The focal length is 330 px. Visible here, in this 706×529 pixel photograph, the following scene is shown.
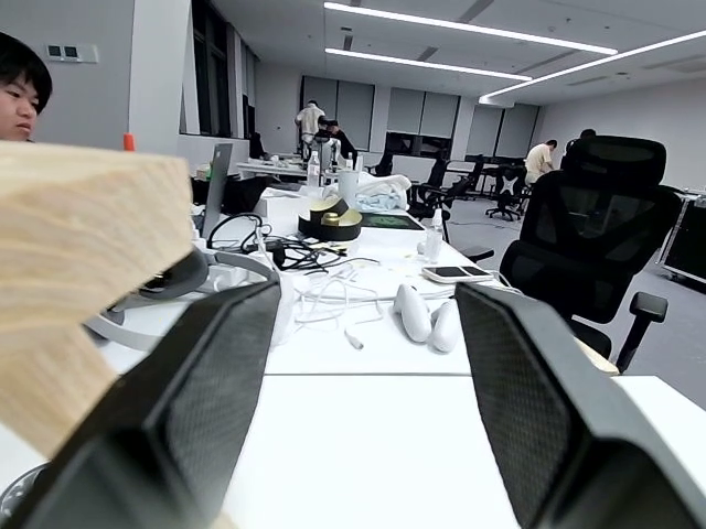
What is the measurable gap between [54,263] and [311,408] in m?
0.286

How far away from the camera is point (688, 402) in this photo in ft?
1.306

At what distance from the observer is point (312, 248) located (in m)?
0.871

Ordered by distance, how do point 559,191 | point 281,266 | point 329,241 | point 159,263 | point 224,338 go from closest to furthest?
point 224,338 → point 159,263 → point 281,266 → point 329,241 → point 559,191

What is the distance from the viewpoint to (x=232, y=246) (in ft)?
2.567

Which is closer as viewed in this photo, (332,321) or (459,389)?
(459,389)

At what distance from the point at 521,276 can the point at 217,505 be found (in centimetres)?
151.6

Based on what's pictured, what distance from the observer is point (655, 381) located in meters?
0.435

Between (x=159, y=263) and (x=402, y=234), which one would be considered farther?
(x=402, y=234)

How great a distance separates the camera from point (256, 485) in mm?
258

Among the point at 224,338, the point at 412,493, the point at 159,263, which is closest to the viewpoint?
the point at 224,338

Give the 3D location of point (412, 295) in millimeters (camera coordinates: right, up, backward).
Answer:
(83, -26, -527)

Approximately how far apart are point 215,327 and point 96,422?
0.023 m

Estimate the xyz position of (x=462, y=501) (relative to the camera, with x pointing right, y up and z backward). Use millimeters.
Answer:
(80, -173, -261)

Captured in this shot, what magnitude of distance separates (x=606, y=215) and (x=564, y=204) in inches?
6.01

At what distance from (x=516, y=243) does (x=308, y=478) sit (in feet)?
4.707

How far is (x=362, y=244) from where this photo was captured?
3.196 ft

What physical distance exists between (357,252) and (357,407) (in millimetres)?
572

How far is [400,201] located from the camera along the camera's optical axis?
155.9cm

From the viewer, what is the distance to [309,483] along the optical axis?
0.264 metres

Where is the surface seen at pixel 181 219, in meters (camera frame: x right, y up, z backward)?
(-0.071, 0.024, -0.133)

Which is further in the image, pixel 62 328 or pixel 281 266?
pixel 281 266

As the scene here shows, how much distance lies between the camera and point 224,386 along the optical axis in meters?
0.070
